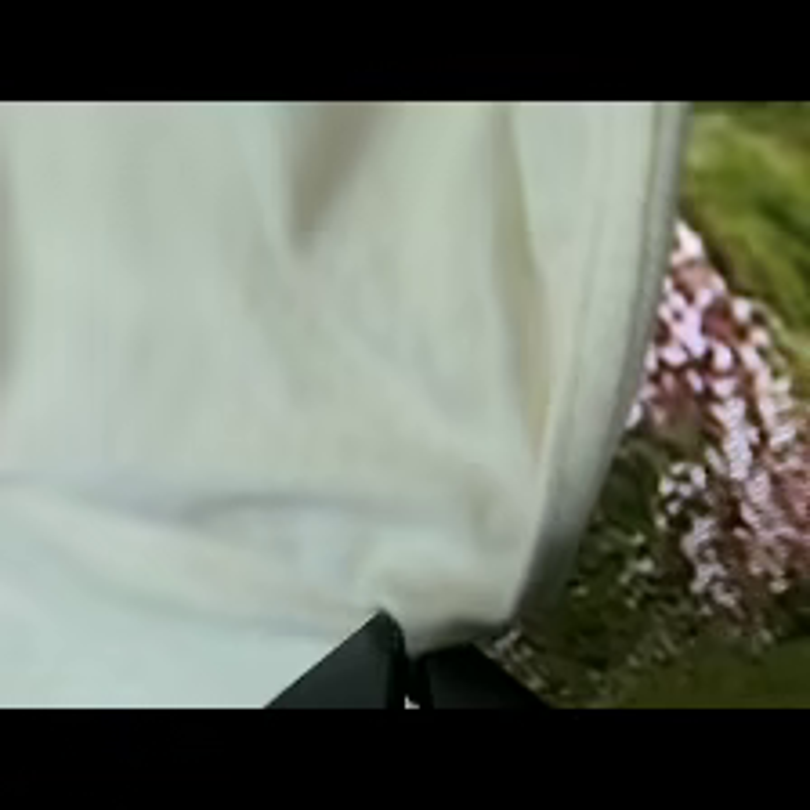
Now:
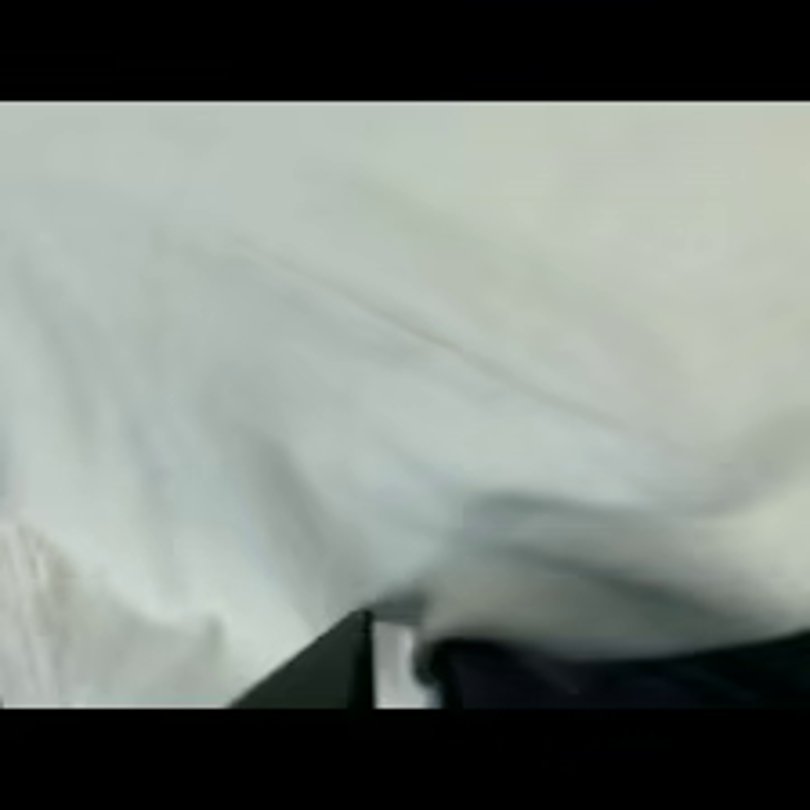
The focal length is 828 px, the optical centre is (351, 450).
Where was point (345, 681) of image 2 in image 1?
on the gripper
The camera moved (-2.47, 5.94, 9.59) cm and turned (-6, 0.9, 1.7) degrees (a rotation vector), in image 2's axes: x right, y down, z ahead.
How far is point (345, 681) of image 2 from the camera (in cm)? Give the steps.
Match in image 1: it moves with the camera, so can't triangulate
Depth by eye ≈ 13.3 cm
